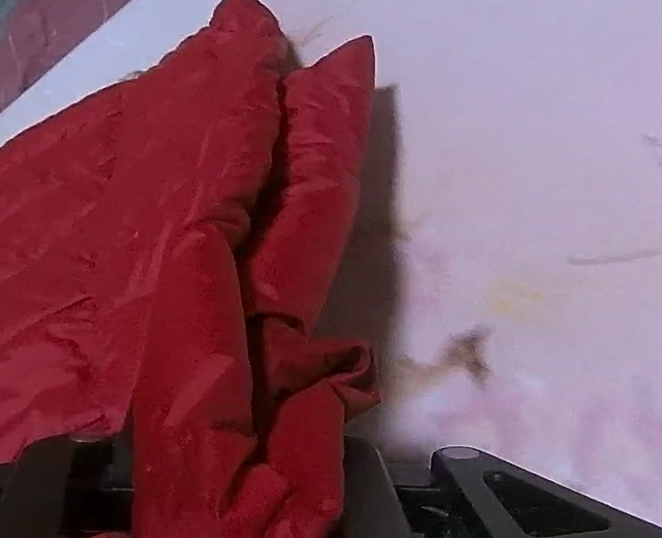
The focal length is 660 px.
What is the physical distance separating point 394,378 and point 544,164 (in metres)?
0.080

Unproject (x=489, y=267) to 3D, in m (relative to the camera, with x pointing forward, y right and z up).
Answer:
(0.191, 0.047, 0.000)

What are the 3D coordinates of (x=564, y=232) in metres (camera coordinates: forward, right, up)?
(0.184, 0.068, 0.010)

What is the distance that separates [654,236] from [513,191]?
48 millimetres

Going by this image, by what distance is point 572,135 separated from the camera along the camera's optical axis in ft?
0.652

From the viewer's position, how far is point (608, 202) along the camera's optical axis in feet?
0.594

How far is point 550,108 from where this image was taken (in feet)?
0.682

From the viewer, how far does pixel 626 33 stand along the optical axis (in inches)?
8.14

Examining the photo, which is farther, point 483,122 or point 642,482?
point 483,122

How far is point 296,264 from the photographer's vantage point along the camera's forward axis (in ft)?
0.485

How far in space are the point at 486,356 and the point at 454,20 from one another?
144 mm

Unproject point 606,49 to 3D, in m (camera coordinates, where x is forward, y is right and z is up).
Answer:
(0.208, 0.098, 0.074)

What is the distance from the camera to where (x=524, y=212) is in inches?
7.65

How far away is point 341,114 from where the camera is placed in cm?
18.1

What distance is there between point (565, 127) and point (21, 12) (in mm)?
1641

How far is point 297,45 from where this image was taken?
298 millimetres

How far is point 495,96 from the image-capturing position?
0.222 metres

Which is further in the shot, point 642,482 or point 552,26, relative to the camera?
point 552,26

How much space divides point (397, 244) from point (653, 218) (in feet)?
0.267

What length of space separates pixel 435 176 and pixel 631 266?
7.5 centimetres
